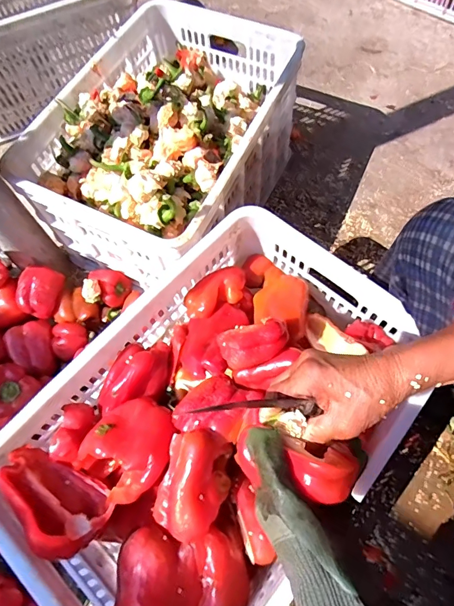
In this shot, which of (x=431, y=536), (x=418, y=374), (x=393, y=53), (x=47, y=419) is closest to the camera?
(x=418, y=374)

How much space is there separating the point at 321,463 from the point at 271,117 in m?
0.637

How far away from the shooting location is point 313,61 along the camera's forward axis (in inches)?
43.91

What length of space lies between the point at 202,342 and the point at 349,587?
349mm

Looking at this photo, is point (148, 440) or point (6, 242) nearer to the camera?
point (148, 440)

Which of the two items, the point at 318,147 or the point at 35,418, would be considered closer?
the point at 35,418

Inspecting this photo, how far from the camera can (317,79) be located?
1.106 meters

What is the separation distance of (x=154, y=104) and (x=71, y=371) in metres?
0.471

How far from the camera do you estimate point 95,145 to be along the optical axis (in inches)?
28.34

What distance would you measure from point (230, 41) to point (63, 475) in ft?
2.739

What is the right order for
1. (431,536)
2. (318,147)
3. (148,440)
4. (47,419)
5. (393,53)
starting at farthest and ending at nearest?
(393,53), (318,147), (431,536), (47,419), (148,440)

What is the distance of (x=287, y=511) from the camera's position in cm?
30.3

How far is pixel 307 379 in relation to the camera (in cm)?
33.8

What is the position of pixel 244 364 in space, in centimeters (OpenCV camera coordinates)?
(2.2, 7.6, 50.8)

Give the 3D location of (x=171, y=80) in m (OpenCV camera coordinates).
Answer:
(-0.115, -0.463, 0.836)

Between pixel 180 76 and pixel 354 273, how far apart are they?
1.870ft

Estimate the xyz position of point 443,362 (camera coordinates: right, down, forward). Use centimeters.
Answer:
(17.8, 4.9, 33.1)

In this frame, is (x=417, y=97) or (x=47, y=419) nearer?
(x=47, y=419)

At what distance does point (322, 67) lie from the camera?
1118 mm

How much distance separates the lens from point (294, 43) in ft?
2.463

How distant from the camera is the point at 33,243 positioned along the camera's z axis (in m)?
0.776

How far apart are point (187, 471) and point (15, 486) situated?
200mm

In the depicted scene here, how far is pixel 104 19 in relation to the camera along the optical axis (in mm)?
945
